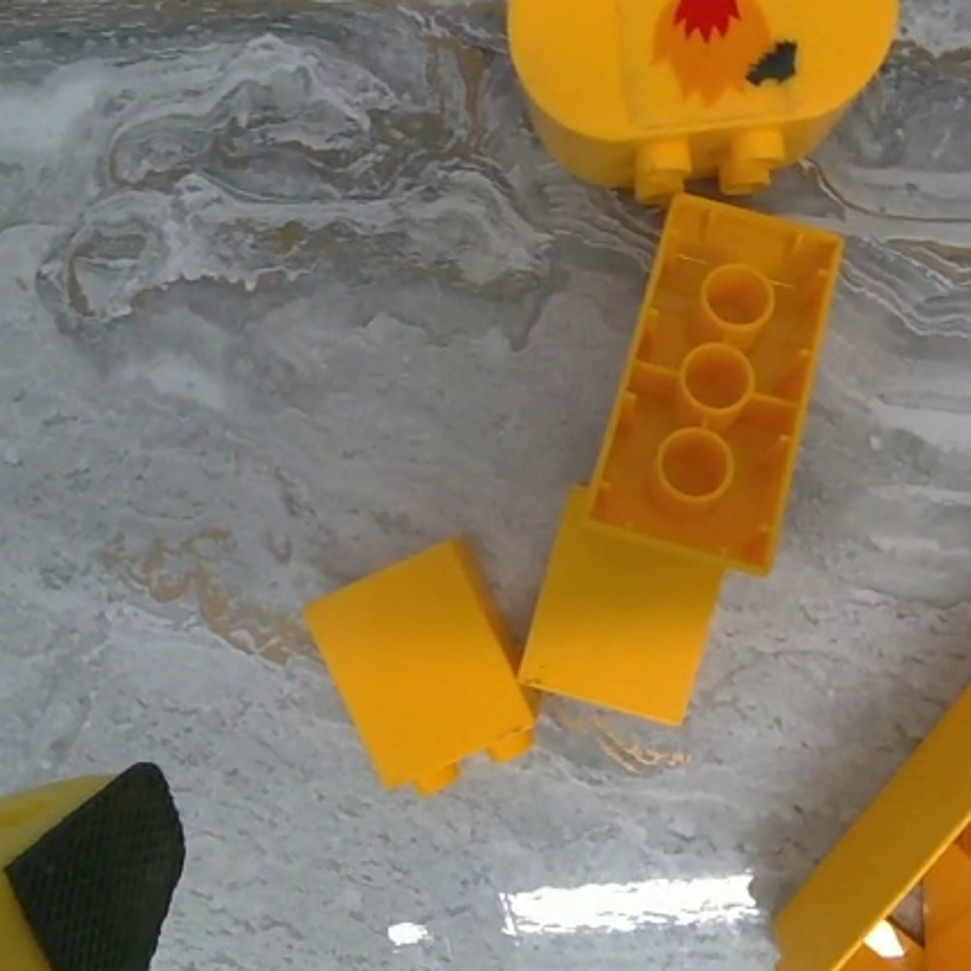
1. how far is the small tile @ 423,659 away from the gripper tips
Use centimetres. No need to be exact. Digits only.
8
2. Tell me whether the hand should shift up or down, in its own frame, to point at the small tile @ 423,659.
down
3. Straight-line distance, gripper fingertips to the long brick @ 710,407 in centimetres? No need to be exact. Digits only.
8
